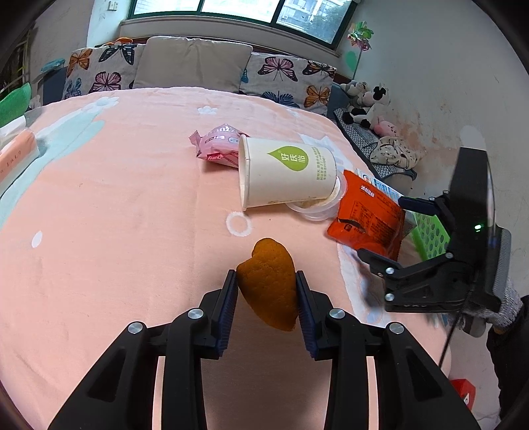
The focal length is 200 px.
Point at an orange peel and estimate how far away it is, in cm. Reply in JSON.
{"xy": [268, 281], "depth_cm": 10.6}
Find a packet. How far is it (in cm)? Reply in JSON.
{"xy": [367, 215], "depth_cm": 20.6}
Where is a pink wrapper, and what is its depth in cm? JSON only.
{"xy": [218, 146], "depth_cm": 20.1}
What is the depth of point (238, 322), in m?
0.138
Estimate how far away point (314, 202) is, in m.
0.190
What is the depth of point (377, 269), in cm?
17.4
